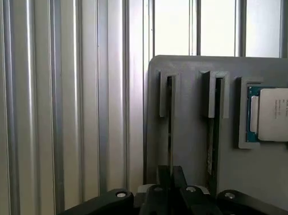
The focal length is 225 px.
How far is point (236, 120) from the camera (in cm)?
18.4
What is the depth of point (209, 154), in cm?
18.2
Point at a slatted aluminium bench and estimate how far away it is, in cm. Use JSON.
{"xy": [55, 111], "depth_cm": 19.6}
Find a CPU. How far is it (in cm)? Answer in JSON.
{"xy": [279, 114], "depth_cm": 17.3}
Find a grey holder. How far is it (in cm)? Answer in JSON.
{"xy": [188, 152], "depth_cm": 18.8}
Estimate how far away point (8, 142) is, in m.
0.196
